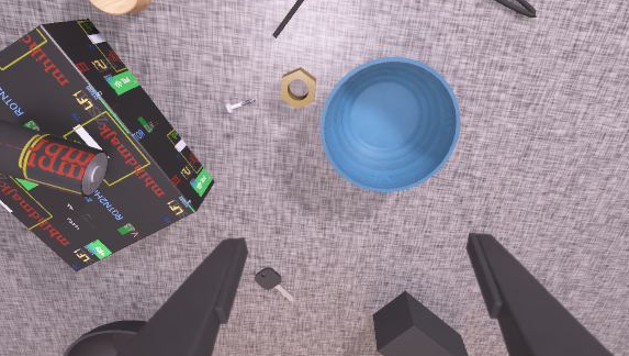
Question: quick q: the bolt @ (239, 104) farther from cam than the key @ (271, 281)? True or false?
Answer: False

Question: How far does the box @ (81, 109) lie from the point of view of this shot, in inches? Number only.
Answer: 10.6

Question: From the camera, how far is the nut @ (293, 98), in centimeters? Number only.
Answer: 30.0

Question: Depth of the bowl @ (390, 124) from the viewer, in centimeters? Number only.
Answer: 31.2

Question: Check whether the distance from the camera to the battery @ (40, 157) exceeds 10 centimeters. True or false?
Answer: True

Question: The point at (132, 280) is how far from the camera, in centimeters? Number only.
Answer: 40.1

